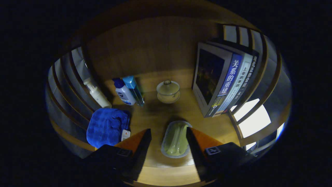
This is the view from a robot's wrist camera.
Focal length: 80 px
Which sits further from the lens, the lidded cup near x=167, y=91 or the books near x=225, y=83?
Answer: The lidded cup lies farther out.
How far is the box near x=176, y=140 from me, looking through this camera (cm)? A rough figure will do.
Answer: I'd say 18 cm.
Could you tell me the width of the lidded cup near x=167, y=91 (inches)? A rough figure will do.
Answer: 3 in, roughly.
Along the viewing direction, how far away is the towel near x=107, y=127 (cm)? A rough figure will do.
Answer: That's 19 cm.
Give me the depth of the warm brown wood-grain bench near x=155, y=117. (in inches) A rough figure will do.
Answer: About 12 in.
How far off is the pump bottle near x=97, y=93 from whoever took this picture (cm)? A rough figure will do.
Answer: Approximately 25 cm.
